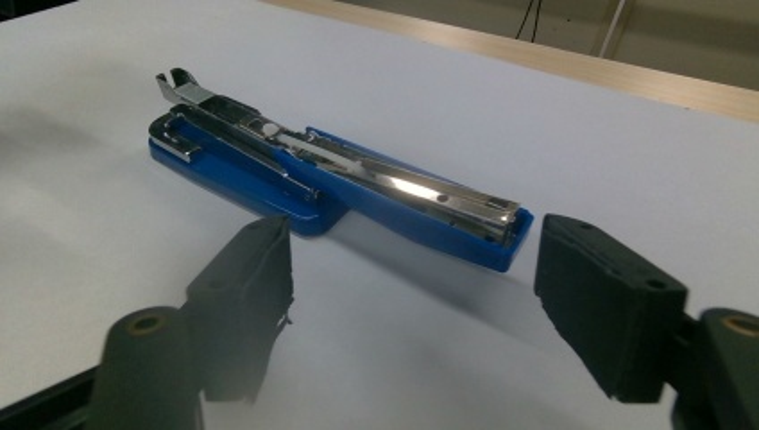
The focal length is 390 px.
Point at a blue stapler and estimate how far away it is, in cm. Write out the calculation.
Pixel: (305, 174)
Edge pixels: (309, 236), (346, 143)
Apparent size = sqrt((346 - 309)^2 + (236 - 143)^2) = 100 px
Actual size: about 4.6 cm
Depth = focal length * actual size / apparent size = 390 * 4.6 / 100 = 17.9 cm
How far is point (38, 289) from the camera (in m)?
0.166
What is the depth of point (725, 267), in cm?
16.5
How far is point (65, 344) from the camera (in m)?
0.149
